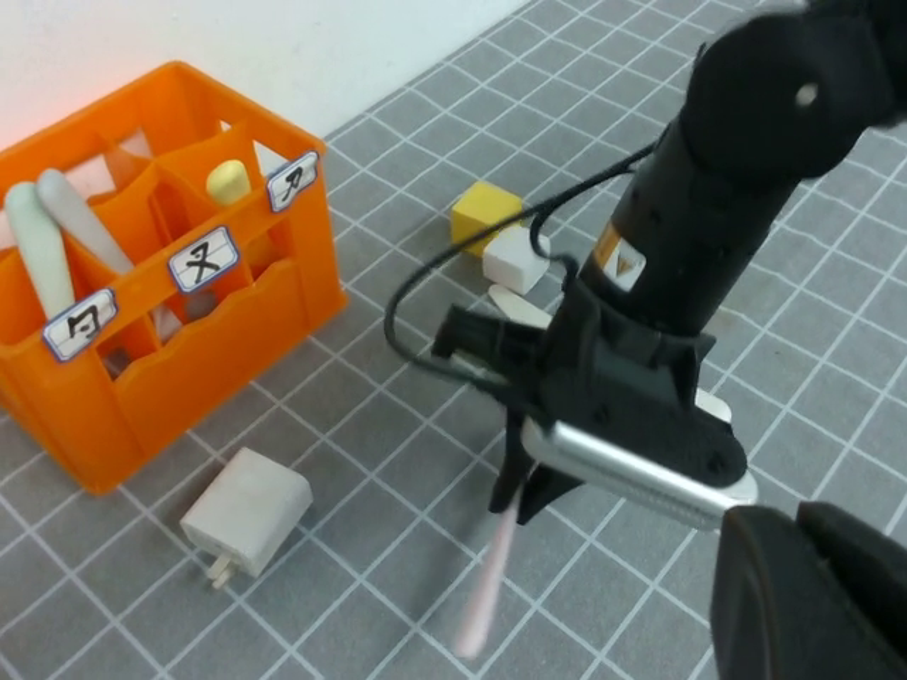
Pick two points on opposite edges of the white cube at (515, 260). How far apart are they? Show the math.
Real span ≈ 4.1 cm
Opposite edges: (494, 239), (536, 281)
Span in pixels = √((536 - 494)² + (281 - 239)²) = 59 px
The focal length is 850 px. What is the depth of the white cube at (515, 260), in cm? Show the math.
Distance from the camera = focal length · real span / span in pixels = 850 · 4.1 / 59 = 59.1 cm
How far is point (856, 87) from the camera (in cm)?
27.9
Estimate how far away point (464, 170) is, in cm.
69.0
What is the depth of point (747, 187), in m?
0.308
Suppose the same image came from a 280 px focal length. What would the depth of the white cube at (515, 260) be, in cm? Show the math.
Distance from the camera = focal length · real span / span in pixels = 280 · 4.1 / 59 = 19.5 cm
